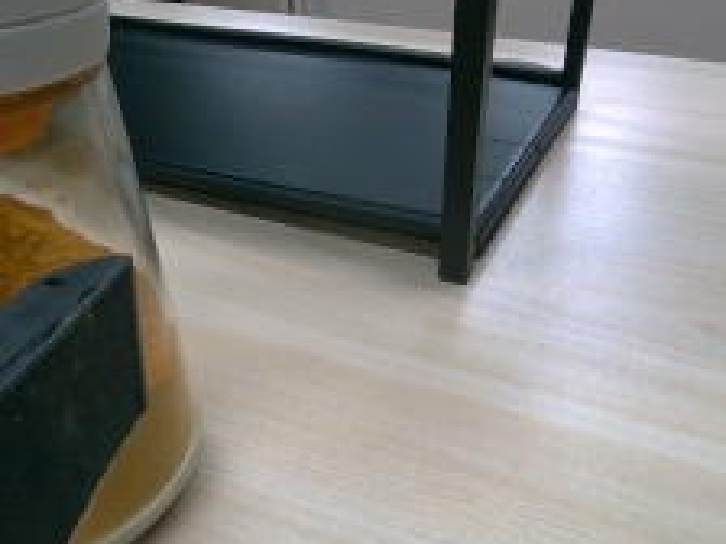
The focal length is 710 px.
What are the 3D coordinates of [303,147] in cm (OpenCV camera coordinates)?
(-3.4, -7.2, 40.2)

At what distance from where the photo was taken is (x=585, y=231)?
34.5cm

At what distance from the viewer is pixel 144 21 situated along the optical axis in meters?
0.625

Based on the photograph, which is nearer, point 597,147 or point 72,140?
point 72,140

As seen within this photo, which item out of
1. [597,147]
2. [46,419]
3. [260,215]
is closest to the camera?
[46,419]

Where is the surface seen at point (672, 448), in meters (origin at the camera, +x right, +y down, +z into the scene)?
(0.099, 0.056, 0.225)

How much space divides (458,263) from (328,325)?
0.062 m

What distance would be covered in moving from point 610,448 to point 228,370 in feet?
0.433

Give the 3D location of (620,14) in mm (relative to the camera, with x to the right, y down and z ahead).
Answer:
(535, -535, 1430)

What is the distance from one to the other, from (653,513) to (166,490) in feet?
0.448

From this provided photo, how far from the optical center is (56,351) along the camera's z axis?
2.86 inches

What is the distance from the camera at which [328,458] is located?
22.0 centimetres

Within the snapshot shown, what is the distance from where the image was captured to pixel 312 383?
250 mm

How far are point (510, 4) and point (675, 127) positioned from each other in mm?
1168

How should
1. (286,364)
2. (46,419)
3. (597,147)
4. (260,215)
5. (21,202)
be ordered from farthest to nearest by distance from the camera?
(597,147), (260,215), (286,364), (21,202), (46,419)

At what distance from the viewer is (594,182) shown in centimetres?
39.4

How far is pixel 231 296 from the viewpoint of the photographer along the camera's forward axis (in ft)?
0.967

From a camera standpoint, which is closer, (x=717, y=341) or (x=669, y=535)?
(x=669, y=535)

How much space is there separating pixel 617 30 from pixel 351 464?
1458 mm

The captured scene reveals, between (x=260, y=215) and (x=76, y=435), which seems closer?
(x=76, y=435)

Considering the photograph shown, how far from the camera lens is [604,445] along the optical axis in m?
0.226

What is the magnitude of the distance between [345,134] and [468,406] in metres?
0.226

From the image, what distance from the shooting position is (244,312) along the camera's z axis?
0.285 metres
